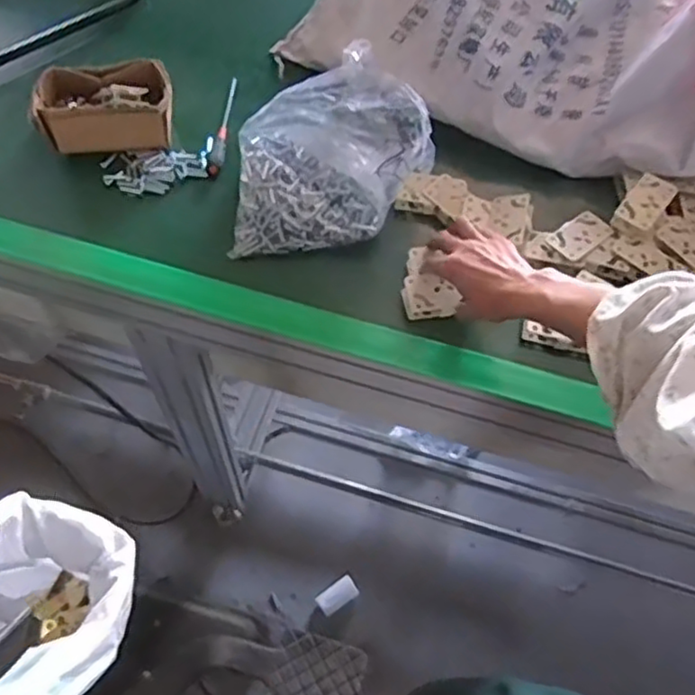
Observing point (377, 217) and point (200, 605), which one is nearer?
point (377, 217)

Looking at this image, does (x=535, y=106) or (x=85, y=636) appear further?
(x=535, y=106)

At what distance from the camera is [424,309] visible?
712 millimetres

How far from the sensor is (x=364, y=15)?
2.900 feet

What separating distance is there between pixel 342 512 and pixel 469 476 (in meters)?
0.287

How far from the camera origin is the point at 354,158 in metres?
0.766

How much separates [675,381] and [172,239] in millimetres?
560

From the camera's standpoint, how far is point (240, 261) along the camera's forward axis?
0.750 m

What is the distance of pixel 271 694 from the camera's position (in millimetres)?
1151

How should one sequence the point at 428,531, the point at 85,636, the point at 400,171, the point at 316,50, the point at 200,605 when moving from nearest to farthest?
the point at 85,636
the point at 400,171
the point at 316,50
the point at 200,605
the point at 428,531

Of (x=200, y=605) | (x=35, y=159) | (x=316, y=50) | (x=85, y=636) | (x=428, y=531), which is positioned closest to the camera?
(x=85, y=636)

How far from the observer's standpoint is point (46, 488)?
139.1cm

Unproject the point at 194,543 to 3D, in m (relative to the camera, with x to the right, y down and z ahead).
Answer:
(-0.310, 0.398, 1.386)

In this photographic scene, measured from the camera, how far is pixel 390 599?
1362 millimetres

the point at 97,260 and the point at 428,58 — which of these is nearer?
the point at 97,260

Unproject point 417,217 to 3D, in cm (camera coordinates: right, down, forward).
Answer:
(8.2, -15.4, 80.6)

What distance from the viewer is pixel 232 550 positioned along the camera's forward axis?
4.602 ft

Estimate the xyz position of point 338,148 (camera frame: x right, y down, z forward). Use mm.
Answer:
(-10, -226, 777)

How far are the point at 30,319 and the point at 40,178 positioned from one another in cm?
21.7

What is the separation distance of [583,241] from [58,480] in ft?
3.795

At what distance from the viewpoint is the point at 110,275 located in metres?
0.730

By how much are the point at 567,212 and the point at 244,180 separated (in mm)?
410

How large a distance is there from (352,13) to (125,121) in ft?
1.082
